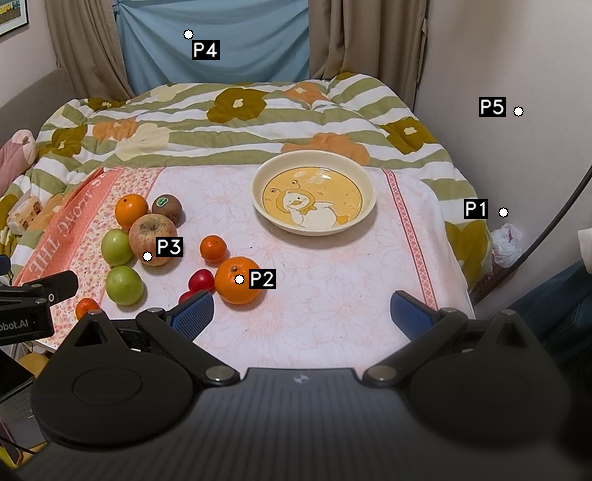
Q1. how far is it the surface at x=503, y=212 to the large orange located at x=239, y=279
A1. 976 mm

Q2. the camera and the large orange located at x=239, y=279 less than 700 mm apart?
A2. yes

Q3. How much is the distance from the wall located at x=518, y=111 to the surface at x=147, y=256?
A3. 1097 mm

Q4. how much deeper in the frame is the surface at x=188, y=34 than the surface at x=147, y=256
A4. 898 mm

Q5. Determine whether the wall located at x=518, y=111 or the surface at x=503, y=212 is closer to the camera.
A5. the wall located at x=518, y=111

